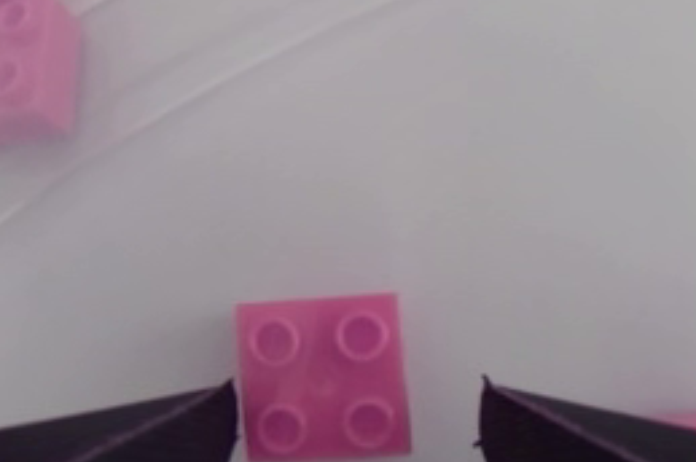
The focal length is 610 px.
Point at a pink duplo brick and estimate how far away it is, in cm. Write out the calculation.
Location: (318, 347)
Edges: (243, 385), (404, 374)
Apparent span = sqrt((404 - 243)**2 + (385 - 374)**2) = 161 px
Physical span ~ 3.0 cm
Depth = focal length * physical span / apparent span = 610 * 3.0 / 161 = 11.4 cm
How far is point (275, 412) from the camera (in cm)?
10.8
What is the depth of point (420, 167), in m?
0.14
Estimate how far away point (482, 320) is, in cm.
13.0
